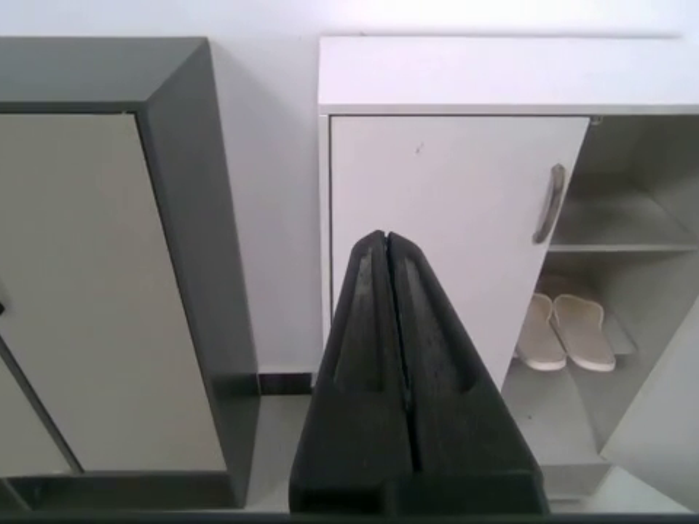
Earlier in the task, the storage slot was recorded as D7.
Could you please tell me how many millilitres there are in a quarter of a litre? 250 millilitres
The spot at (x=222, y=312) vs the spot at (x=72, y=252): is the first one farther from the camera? yes
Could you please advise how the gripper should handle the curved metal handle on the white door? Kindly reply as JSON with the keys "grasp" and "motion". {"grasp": "open the fingers and close them gently around the middle of the handle", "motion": "pull slowly and steadily, following the way the door moves"}
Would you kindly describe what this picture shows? A closed dark gripper points towards a white cabinet with an open section holding a pair of pale slippers, with a grey cabinet standing to the left against a white wall.
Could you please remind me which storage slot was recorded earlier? The storage slot recorded earlier was D7.
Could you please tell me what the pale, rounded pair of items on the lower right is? A pair of slippers
